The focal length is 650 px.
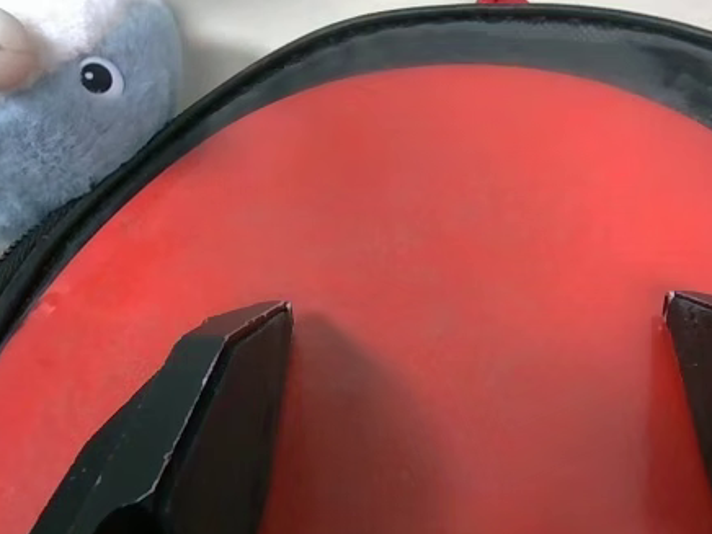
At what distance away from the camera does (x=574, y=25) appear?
158 millimetres

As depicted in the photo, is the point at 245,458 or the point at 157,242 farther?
the point at 157,242

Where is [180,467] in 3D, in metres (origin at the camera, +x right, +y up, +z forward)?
(-0.017, -0.020, 0.064)

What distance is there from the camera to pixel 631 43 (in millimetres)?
151

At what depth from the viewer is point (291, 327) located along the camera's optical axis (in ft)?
0.36

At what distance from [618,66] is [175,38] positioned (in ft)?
0.35

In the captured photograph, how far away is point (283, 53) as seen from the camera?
0.17 meters

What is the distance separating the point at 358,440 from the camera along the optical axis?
0.10m

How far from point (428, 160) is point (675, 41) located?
0.07m

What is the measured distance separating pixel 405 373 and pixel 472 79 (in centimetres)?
7.1

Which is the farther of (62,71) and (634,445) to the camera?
(62,71)

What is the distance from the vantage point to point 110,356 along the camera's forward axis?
114 millimetres

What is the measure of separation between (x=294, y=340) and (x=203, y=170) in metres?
0.04

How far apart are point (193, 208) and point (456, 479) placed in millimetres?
73

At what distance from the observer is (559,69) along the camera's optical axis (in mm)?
147

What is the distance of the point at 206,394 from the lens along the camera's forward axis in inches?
2.83

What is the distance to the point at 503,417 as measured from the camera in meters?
0.10

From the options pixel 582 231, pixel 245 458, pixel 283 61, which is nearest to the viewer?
pixel 245 458

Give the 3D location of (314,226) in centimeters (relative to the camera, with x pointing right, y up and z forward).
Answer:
(-0.8, 0.8, 12.5)

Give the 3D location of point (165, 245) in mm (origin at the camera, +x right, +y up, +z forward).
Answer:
(-37, 4, 127)

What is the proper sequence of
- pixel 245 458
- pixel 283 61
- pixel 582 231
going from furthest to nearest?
pixel 283 61 → pixel 582 231 → pixel 245 458

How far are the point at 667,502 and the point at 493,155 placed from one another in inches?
2.82
